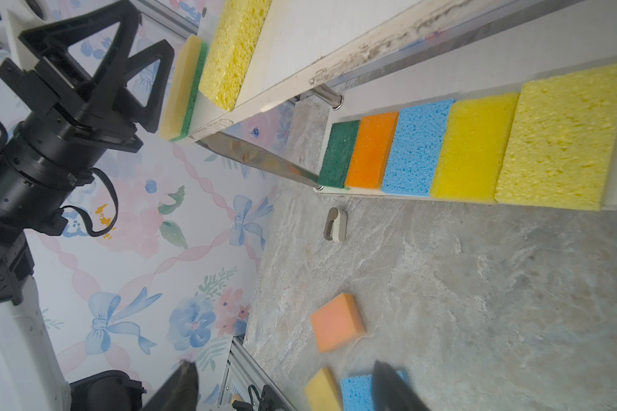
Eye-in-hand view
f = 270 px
When shrinking the frame from the left edge only, which survives the crop longest, the pale yellow sponge at (571, 107) or the blue sponge at (422, 121)?
[a] the blue sponge [b] the pale yellow sponge
-> b
Copying the photo's arrangement of the pale yellow sponge at (571, 107) and the blue sponge at (422, 121) onto a shelf, which side would the pale yellow sponge at (571, 107) occupy, right or left?
[a] right [b] left
-> a
If the rule is 'grab the pale yellow sponge at (571, 107) unless it is farther from the camera than the blue sponge at (422, 121)', should the pale yellow sponge at (571, 107) be grabbed?
[a] yes [b] no
-> a
If the gripper traveled in a straight line from the camera to each object, which trip would be shorter, the blue sponge at (422, 121) or the pale yellow sponge at (571, 107)?
[a] the pale yellow sponge [b] the blue sponge
-> a
